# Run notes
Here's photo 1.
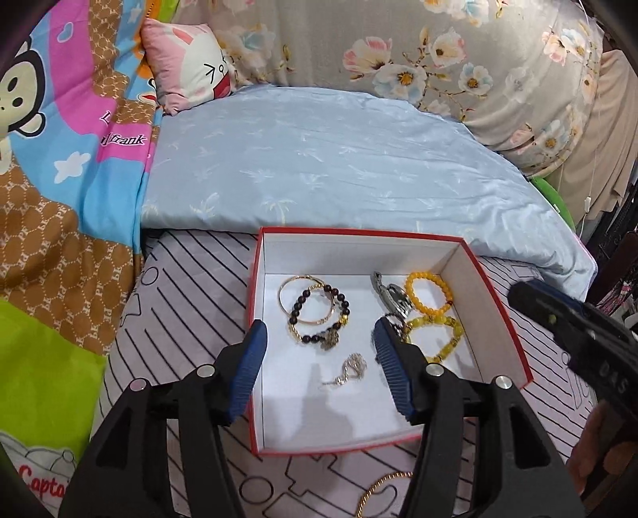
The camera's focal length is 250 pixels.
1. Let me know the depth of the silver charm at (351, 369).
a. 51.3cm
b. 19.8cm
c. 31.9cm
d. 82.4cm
b.
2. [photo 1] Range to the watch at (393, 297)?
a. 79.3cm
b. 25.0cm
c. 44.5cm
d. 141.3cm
b.
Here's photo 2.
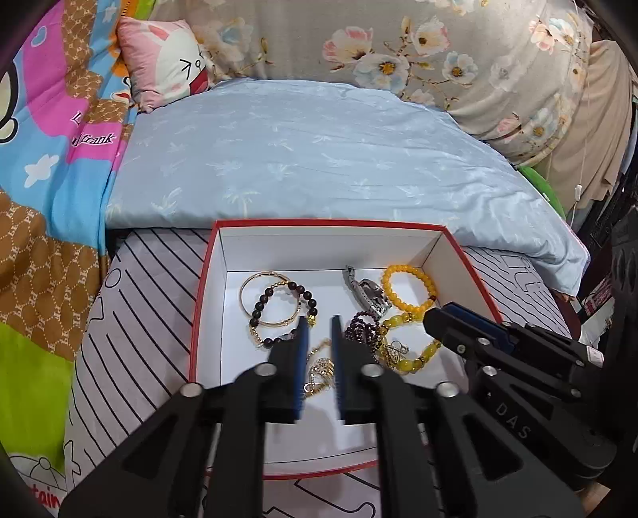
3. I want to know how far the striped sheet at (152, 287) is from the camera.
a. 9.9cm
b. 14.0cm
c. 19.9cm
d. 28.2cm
c.
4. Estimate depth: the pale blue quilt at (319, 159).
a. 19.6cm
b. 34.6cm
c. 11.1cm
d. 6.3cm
b.
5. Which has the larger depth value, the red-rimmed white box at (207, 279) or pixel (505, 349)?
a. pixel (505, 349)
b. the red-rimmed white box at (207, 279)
b.
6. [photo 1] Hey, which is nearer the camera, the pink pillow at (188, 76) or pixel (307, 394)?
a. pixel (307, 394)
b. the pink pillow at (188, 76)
a.
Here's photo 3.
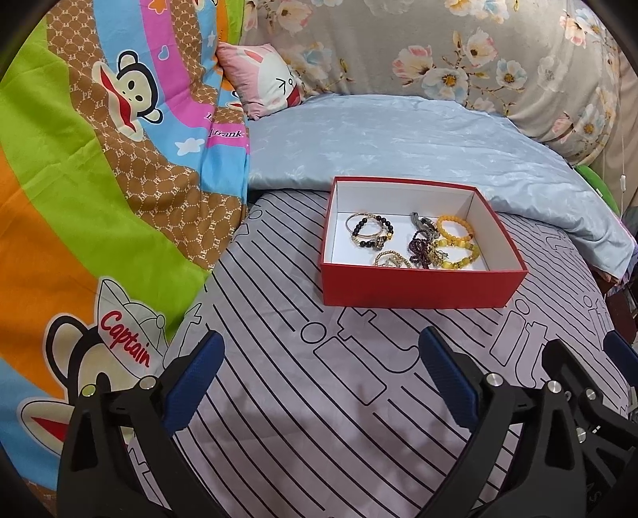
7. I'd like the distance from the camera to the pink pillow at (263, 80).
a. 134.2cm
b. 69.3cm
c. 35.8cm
b.
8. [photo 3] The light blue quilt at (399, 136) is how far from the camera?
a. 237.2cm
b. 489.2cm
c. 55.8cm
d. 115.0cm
c.
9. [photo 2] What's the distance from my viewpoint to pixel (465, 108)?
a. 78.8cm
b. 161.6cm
a.
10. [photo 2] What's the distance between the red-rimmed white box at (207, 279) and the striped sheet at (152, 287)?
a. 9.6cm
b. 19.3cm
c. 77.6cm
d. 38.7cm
a.
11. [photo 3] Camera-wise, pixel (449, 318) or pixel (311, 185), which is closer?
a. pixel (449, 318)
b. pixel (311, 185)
a.
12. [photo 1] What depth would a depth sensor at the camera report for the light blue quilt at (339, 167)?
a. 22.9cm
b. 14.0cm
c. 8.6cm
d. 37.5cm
d.
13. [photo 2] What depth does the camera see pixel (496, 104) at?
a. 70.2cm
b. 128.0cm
a.
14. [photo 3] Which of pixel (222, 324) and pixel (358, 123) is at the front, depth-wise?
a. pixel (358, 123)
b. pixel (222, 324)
b.
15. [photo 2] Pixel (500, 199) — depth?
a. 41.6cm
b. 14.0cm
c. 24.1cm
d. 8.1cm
a.
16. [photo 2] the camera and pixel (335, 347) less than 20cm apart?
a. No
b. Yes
b.
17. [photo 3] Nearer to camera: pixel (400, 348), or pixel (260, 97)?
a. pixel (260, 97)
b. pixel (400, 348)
b.
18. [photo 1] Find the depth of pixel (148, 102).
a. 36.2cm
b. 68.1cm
a.
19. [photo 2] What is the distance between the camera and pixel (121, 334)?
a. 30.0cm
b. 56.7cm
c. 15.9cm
c.
